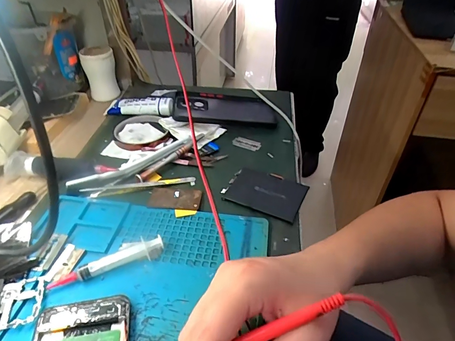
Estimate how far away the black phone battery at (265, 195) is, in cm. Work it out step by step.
Endpoints: (229, 180), (301, 205)
Physical size ≈ 9.0 cm
Apparent size = √((301 − 229)² + (205 − 180)²) = 76 px
Focal length ≈ 320 px
Distance = focal length × physical size / apparent size = 320 × 9.0 / 76 = 37.9 cm
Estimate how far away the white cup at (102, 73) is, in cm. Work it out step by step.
Endpoints: (94, 46), (105, 102)
Physical size ≈ 10.0 cm
Apparent size = √((105 − 94)² + (102 − 46)²) = 57 px
Distance = focal length × physical size / apparent size = 320 × 10.0 / 57 = 56.1 cm
